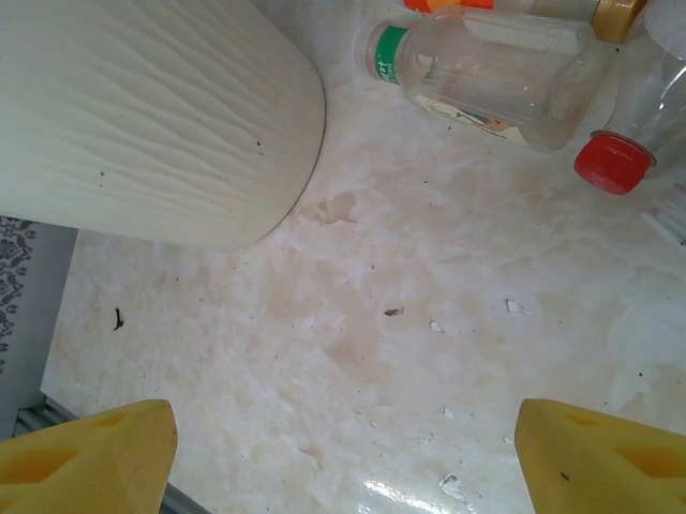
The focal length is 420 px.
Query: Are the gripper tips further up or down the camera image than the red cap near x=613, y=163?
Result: down
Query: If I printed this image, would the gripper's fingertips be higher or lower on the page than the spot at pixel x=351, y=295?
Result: lower
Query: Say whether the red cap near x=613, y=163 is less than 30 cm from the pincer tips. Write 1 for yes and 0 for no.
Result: 1
